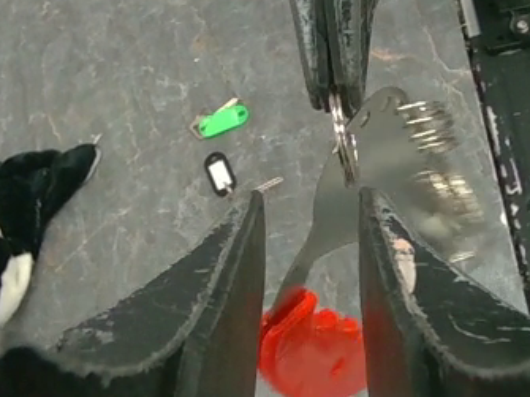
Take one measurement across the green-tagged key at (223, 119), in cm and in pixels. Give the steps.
Real span ≈ 5.0 cm
Edge pixels: (199, 135), (245, 107)
Apparent span = sqrt((245 - 199)^2 + (135 - 107)^2) = 54 px
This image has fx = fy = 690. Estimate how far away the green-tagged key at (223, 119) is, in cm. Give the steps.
Depth = focal length * real span / apparent span = 690 * 5.0 / 54 = 63.9 cm
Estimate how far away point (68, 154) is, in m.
0.659
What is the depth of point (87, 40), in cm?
77.4
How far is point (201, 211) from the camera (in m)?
0.598
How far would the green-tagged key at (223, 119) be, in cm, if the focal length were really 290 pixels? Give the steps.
Depth = focal length * real span / apparent span = 290 * 5.0 / 54 = 26.9 cm
